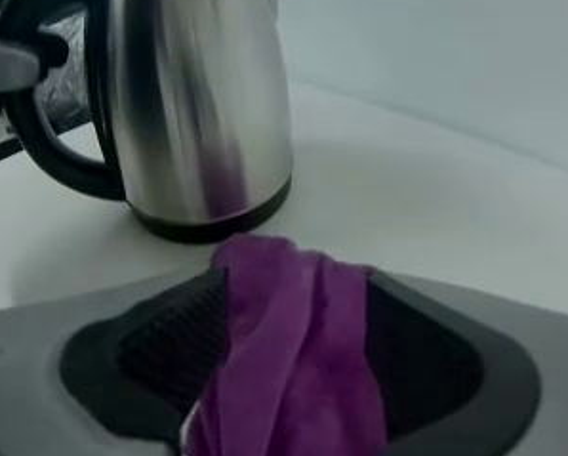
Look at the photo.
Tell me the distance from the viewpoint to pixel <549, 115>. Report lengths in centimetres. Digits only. 22.9
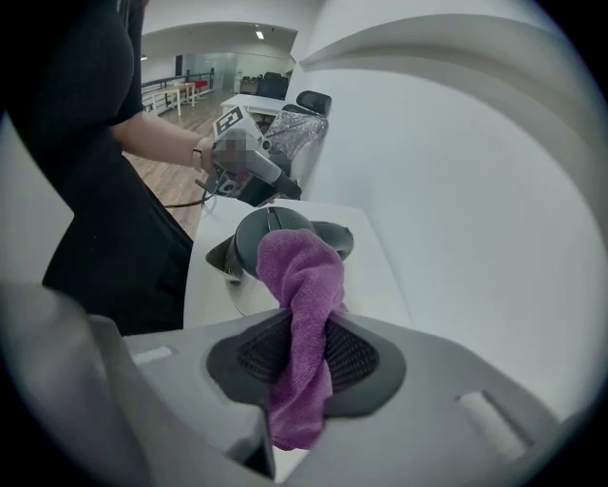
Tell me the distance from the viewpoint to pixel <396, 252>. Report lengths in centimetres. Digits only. 44.1
